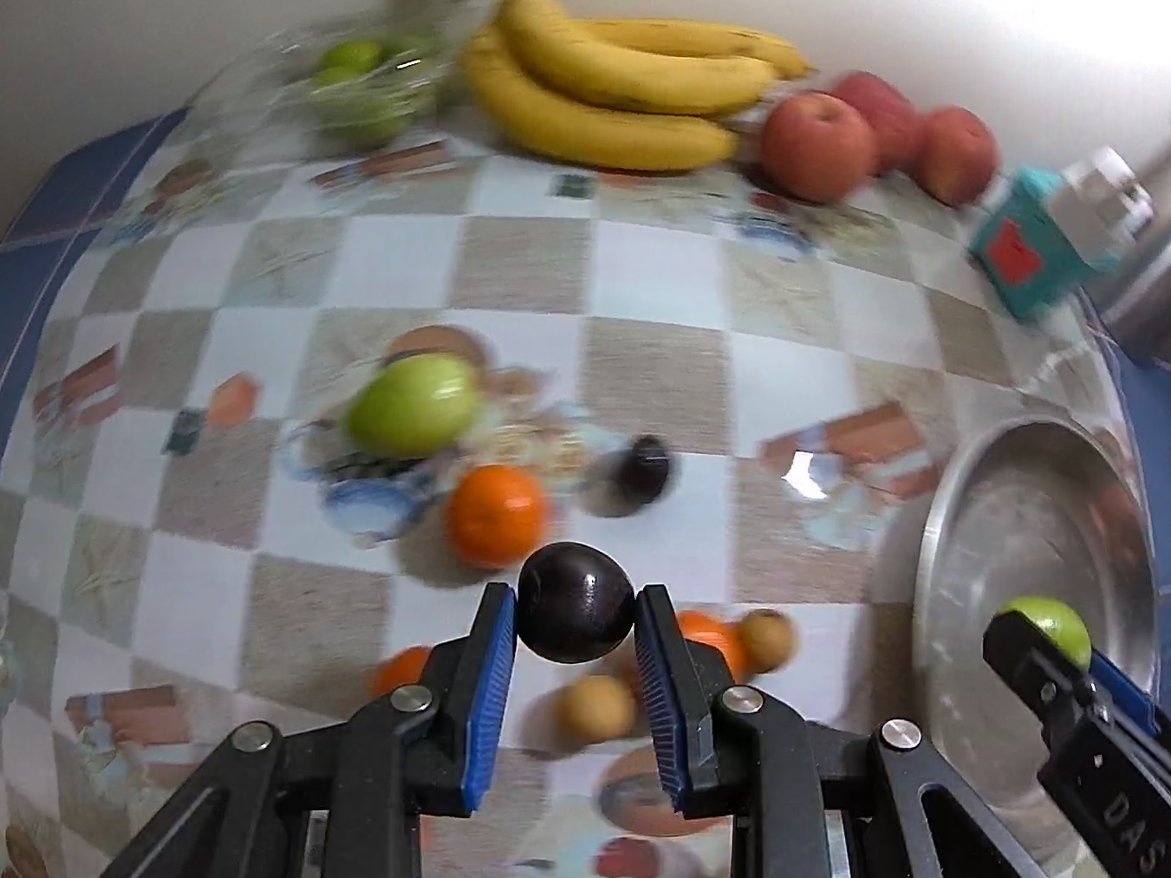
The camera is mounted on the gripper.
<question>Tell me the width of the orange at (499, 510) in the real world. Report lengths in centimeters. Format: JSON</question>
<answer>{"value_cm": 3.6}</answer>
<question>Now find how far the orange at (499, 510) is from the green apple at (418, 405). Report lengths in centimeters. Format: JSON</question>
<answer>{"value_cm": 5.1}</answer>
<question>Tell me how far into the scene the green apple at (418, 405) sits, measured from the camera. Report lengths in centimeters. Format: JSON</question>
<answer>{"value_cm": 19.1}</answer>
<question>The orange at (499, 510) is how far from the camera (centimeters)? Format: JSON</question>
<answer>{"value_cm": 18.0}</answer>
